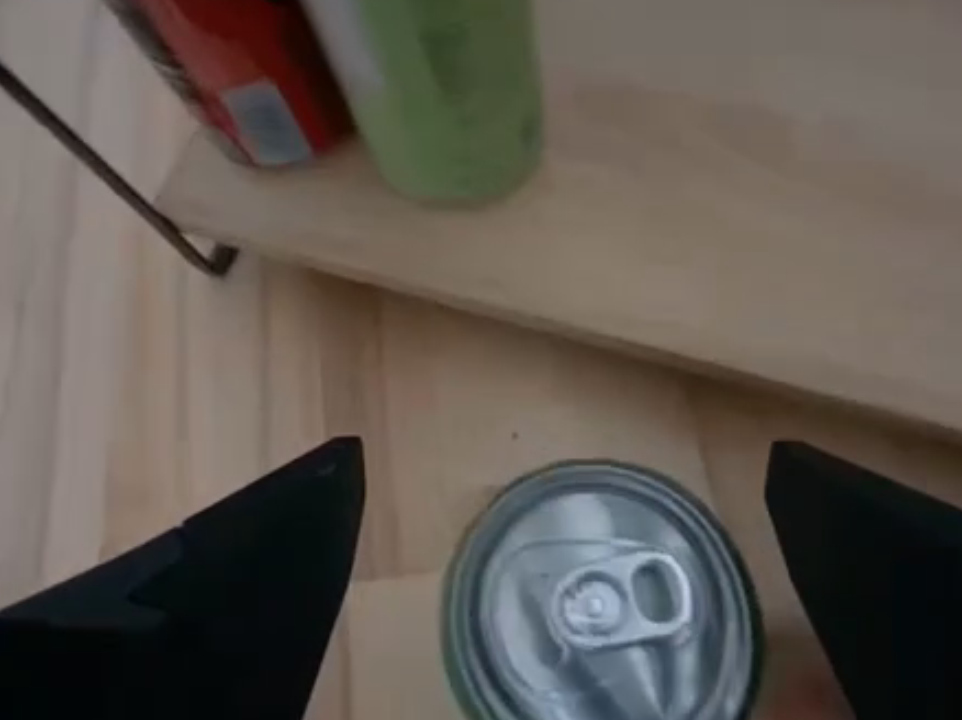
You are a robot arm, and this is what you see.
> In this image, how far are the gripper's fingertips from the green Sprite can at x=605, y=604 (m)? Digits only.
0.033
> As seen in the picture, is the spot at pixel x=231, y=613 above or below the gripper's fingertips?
below
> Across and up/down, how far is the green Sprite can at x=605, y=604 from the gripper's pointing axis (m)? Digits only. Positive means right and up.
[0.007, -0.031]
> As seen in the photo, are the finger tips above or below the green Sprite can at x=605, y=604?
above
